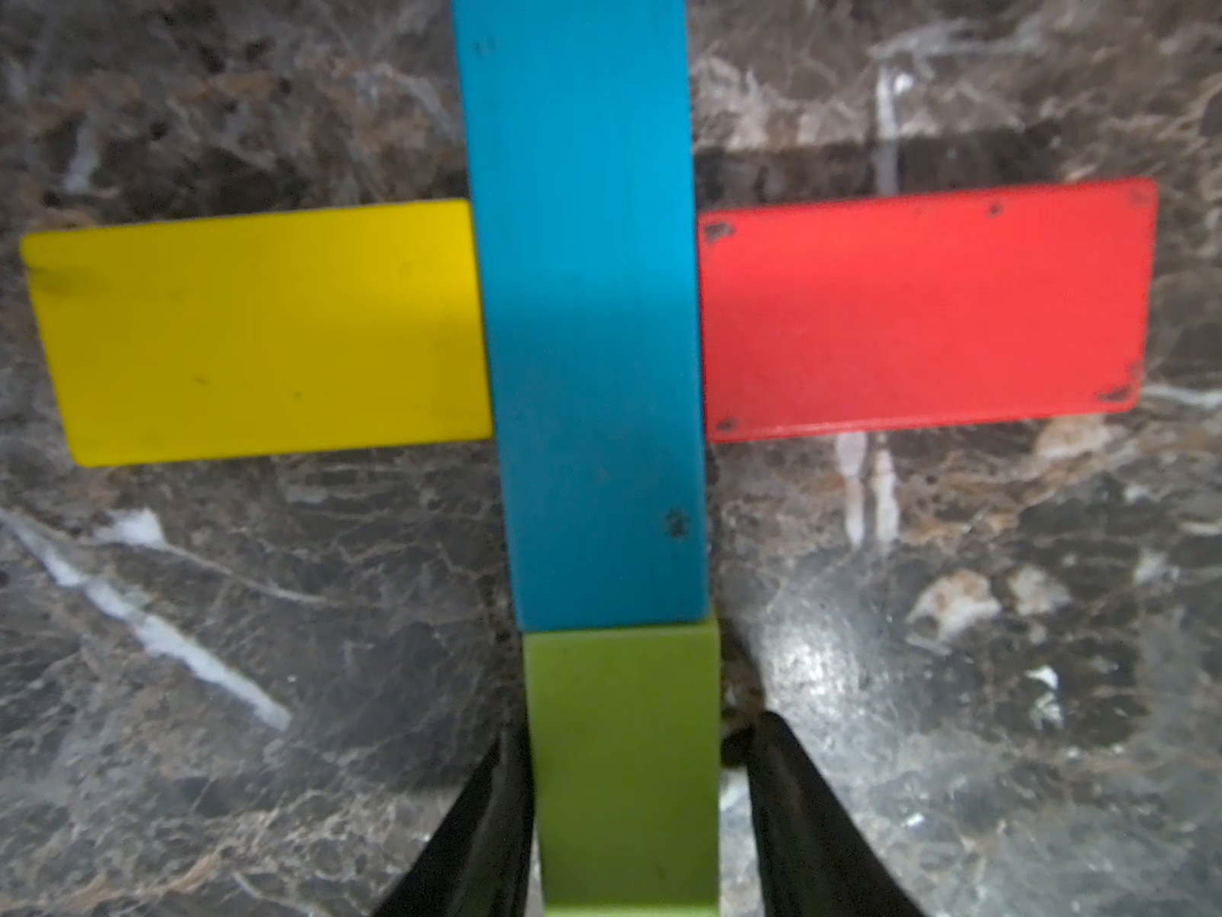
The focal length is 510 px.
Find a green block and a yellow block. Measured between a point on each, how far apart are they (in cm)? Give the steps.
Green block: at (623, 794), depth ≈ 8.1 cm
Yellow block: at (255, 332), depth ≈ 6.9 cm
Offset across the image ≈ 8.2 cm
Depth offset = 8.1 - 6.9 = 1.2 cm
Straight-line distance = √(offset across the image² + depth offset²) = √(8.2² + 1.2²) = 8.3 cm
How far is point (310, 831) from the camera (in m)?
0.099
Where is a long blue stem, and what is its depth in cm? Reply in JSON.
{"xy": [589, 317], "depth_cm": 6.9}
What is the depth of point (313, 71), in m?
0.077
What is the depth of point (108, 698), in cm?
9.5
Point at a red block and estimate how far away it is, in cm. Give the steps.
Location: (920, 311)
Edge pixels: (701, 328), (1148, 293)
Apparent span = √((1148 - 701)² + (328 - 293)²) = 448 px
Actual span ≈ 6.0 cm
Distance from the camera = focal length · actual span / apparent span = 510 · 6.0 / 448 = 6.8 cm
